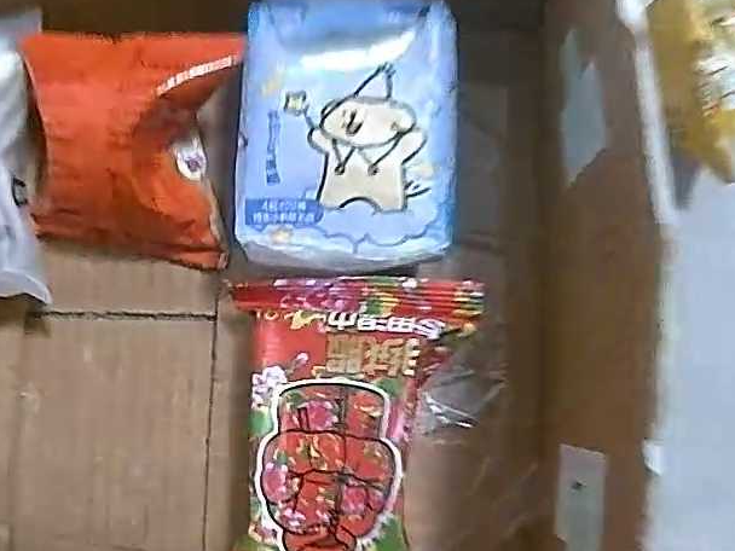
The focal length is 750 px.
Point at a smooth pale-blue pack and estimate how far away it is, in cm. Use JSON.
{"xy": [347, 131], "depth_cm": 22.6}
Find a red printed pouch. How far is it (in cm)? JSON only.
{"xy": [347, 349], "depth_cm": 23.0}
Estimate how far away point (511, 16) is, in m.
0.26
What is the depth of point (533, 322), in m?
0.26
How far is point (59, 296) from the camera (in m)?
0.28
